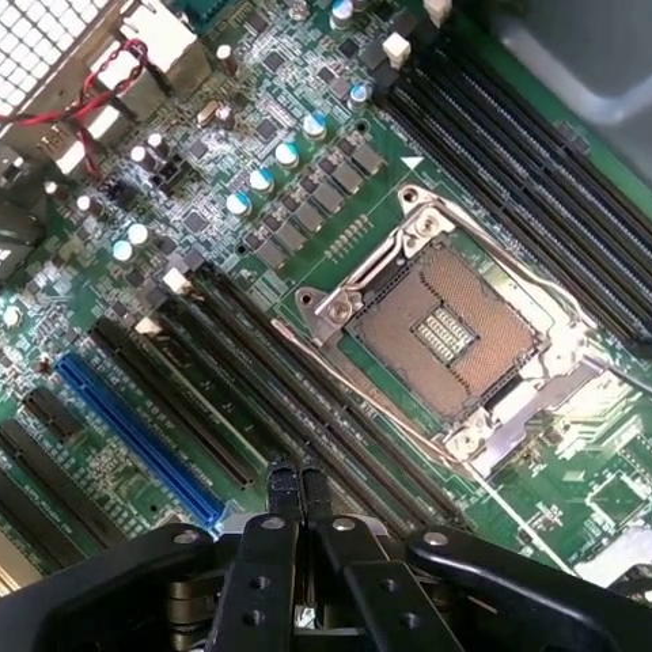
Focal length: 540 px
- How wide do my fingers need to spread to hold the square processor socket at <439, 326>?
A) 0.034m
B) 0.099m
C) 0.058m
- C) 0.058m
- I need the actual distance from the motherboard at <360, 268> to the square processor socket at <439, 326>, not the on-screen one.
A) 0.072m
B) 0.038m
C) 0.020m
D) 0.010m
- B) 0.038m
